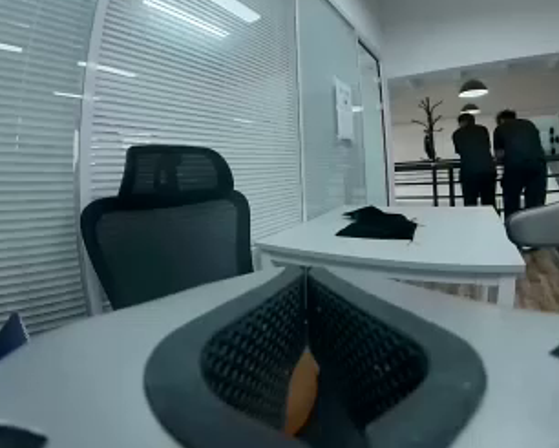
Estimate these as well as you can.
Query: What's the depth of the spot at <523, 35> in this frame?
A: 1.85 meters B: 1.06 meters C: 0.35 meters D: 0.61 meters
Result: A
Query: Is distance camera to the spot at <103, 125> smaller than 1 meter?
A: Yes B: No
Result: A
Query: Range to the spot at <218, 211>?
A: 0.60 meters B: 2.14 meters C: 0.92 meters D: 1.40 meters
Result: C
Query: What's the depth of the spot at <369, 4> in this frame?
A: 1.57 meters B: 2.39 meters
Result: B
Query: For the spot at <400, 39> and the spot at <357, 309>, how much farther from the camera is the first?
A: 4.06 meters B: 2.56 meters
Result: B
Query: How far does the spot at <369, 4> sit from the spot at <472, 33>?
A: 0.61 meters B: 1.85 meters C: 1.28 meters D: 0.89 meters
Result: C
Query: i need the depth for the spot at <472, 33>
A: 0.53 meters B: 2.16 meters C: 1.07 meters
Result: B
